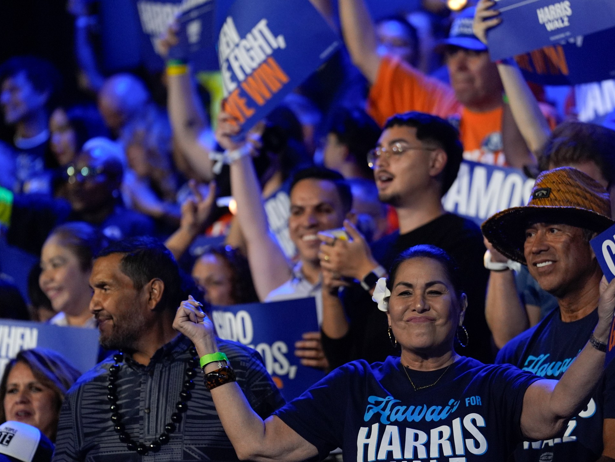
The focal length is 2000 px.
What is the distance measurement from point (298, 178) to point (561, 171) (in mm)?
3416

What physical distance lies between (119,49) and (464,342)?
11266 mm

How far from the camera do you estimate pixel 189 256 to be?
11432 mm

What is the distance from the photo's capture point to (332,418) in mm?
5992

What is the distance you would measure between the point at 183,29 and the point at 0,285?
6.44 feet

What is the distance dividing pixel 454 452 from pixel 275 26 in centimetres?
442

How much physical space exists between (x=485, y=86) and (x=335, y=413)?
479 centimetres

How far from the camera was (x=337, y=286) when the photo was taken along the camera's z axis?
7761 mm

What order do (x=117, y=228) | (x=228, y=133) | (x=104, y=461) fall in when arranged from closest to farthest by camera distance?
(x=104, y=461)
(x=228, y=133)
(x=117, y=228)

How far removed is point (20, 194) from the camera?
514 inches

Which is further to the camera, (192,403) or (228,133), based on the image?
(228,133)

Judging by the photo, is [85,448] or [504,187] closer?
[85,448]

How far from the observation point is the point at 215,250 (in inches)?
411

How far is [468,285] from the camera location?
7.82 m

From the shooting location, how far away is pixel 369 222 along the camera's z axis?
33.6 ft

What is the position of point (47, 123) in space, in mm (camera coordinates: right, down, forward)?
(-2108, -870, 16266)

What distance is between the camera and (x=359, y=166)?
37.5 ft

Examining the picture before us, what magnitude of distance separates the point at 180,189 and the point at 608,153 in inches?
340

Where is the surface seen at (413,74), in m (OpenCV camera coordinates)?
(0.61, -0.91, 11.59)

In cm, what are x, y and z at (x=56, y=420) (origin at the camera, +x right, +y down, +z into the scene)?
(-105, 79, 835)

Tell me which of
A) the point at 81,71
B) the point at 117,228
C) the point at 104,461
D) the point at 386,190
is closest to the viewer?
the point at 104,461

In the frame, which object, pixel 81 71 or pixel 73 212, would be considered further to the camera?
pixel 81 71

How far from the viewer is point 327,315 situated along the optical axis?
794 centimetres
